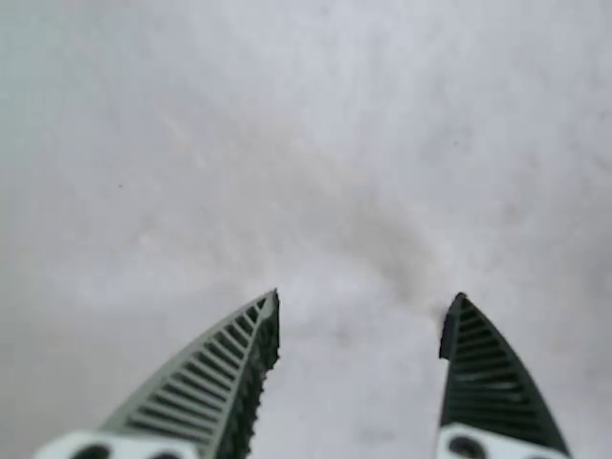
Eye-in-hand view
The range from the camera to the point at (579, 428) is 14 cm.
The point at (514, 326) and the point at (347, 120) sit about 8 cm from each other.
In camera coordinates, the point at (347, 120) has a depth of 12 cm.
A string stretched from the point at (570, 382) to the point at (579, 428) would measure 2 cm.
distance from the point at (27, 142) to the point at (471, 253) is roughly 14 cm
The z-distance from the camera to the point at (570, 382) is 14 cm.
